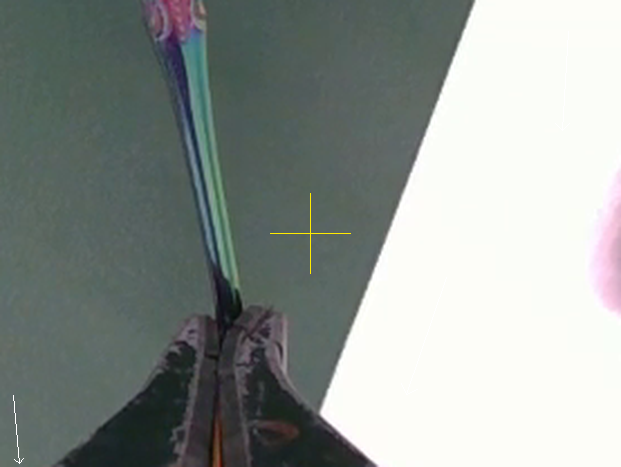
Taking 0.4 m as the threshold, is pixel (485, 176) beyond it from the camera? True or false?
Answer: false
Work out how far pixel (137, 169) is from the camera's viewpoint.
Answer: 0.242 m
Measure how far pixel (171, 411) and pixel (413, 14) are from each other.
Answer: 0.158 m
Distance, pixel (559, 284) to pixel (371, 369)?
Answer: 0.055 m
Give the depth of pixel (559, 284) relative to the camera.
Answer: 0.265 m
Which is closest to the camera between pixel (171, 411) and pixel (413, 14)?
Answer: pixel (171, 411)
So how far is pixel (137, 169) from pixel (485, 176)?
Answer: 0.089 m
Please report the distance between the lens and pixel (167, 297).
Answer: 0.253 m
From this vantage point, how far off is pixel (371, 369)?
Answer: 0.268 m
